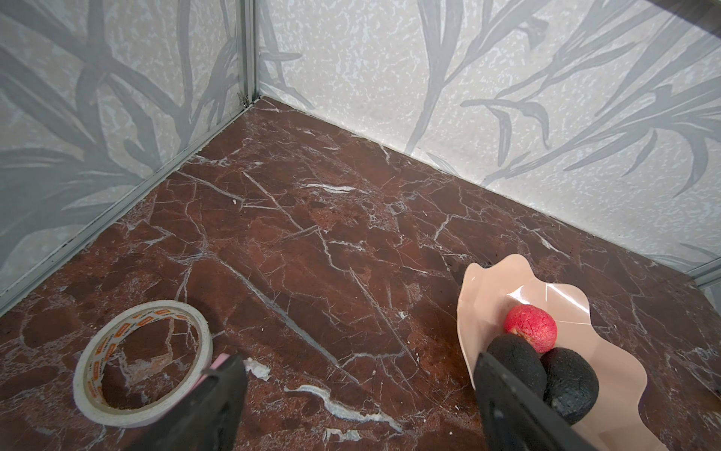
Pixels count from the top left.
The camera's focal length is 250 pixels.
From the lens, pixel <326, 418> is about 10 inches away.
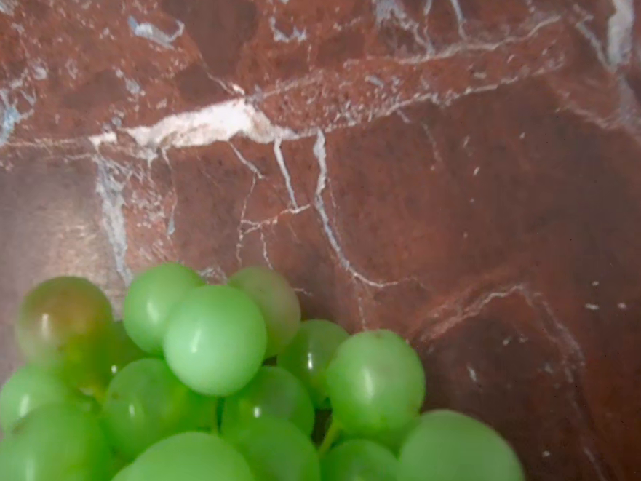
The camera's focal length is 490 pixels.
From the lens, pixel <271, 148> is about 5 inches away.
